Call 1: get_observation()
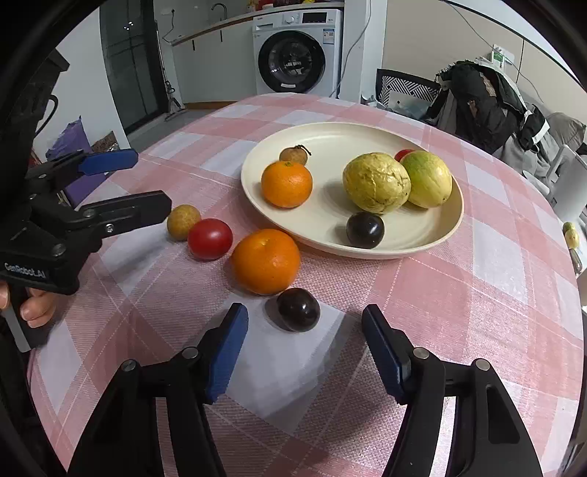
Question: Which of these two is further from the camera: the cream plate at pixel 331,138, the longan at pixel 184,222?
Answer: cream plate

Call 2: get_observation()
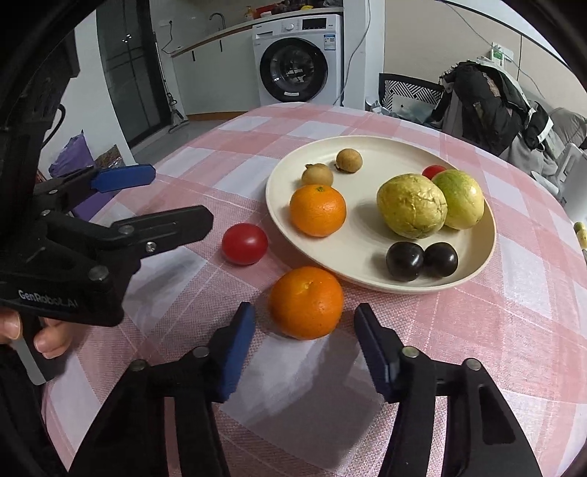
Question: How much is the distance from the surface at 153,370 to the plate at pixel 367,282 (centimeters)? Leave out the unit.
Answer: 11.0

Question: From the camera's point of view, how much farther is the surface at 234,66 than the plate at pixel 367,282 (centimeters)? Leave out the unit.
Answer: 124.8

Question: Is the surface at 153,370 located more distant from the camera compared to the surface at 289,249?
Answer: no

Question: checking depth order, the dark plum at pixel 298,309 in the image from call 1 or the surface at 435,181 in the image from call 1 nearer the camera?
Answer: dark plum at pixel 298,309 in the image from call 1

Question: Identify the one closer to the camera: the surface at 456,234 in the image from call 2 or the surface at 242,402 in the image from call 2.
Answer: surface at 242,402 in the image from call 2

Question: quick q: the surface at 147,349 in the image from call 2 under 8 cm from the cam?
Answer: no

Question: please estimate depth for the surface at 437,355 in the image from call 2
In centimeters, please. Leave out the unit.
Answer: 10.8

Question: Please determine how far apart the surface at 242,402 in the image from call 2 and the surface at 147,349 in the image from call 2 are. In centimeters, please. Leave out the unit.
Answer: 7.8

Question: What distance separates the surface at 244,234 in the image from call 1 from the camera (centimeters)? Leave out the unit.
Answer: 16.7

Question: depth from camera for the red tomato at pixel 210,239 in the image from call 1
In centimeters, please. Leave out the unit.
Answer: 13.5

